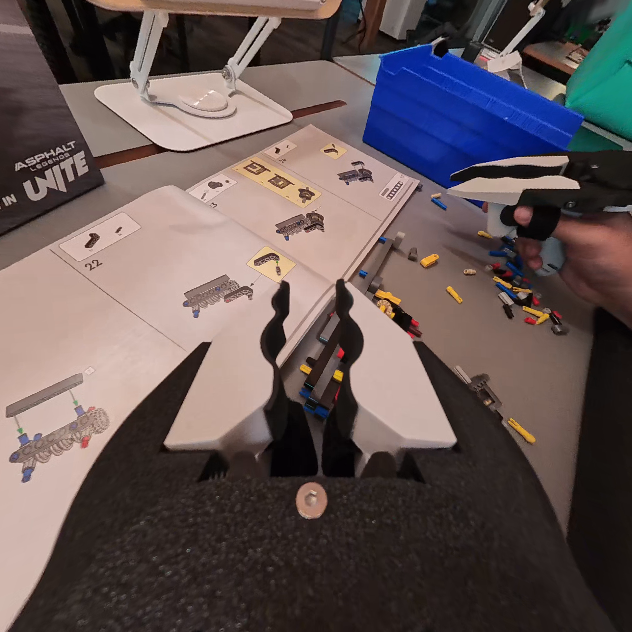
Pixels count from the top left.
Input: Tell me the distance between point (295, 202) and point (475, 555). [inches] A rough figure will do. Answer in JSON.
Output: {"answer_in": 12}
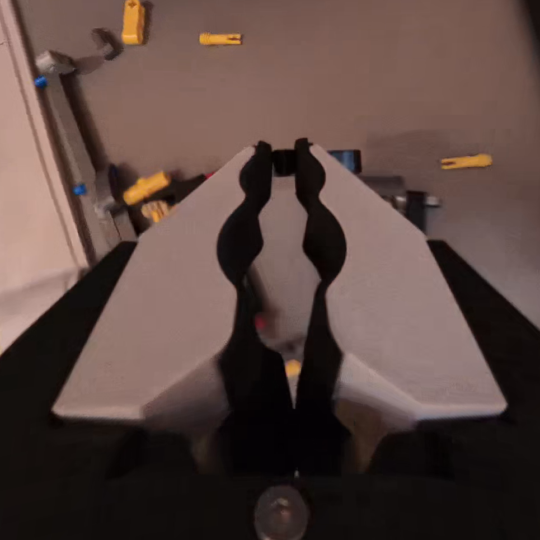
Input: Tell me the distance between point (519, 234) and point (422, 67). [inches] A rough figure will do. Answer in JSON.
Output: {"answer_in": 4}
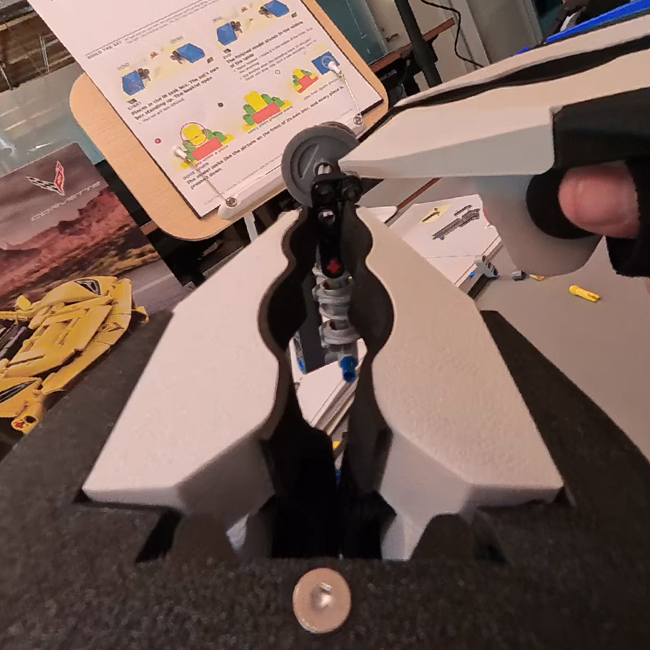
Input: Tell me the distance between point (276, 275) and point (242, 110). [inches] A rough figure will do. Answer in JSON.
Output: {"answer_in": 20}
